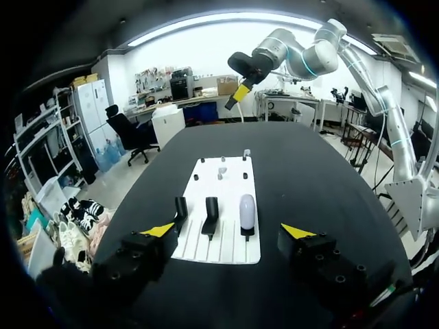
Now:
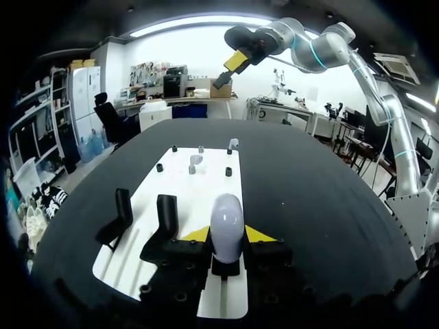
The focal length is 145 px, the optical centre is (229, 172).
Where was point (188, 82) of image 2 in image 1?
[194, 83]
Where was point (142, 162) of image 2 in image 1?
[179, 172]
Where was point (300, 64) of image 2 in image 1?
[295, 74]
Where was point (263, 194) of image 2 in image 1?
[269, 189]
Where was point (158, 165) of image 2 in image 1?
[194, 175]
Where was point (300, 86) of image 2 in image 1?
hidden
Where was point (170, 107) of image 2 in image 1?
[181, 110]
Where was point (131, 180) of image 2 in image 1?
[175, 188]
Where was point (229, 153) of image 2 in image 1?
[244, 159]
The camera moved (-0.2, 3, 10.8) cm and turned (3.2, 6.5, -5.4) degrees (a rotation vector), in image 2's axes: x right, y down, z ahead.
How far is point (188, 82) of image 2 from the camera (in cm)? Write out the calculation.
Same point in image 1: (194, 83)
Lens distortion: too large to triangulate
Estimated depth ≈ 245.0 cm
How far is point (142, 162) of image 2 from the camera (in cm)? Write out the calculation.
Same point in image 1: (179, 172)
Lens distortion: too large to triangulate
Estimated depth ≈ 27.3 cm
